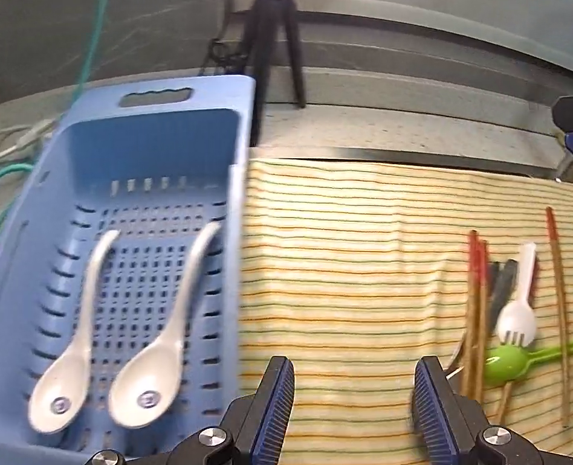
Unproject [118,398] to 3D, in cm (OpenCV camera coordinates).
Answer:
(-10.9, 9.8, 19.9)

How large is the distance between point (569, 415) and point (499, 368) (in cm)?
7.4

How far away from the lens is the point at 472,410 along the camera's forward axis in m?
0.076

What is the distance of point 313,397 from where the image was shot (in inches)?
7.79

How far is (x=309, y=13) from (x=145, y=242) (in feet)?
1.153

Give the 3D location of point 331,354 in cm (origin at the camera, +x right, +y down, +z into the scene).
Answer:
(2.6, 7.4, 21.7)

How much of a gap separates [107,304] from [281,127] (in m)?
0.274

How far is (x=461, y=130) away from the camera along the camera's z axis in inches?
18.04

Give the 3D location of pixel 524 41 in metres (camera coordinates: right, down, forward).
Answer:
(0.346, -0.311, 0.434)

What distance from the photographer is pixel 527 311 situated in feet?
0.748

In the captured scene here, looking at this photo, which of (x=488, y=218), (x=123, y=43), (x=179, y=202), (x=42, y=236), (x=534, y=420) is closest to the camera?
(x=534, y=420)

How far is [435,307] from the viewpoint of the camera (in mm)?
238

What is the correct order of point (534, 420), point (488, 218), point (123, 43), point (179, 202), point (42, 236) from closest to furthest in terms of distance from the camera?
1. point (534, 420)
2. point (42, 236)
3. point (488, 218)
4. point (179, 202)
5. point (123, 43)

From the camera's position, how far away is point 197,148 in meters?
0.324

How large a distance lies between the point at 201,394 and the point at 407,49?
1.473 feet

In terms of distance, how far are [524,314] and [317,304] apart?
0.153 metres

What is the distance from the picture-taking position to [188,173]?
0.342m

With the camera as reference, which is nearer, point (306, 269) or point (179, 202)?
point (306, 269)

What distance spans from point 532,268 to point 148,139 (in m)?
0.349

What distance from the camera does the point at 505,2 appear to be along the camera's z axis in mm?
391

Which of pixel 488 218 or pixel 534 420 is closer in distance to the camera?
pixel 534 420

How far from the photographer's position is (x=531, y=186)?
33.1 centimetres

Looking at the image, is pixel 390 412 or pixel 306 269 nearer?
pixel 390 412
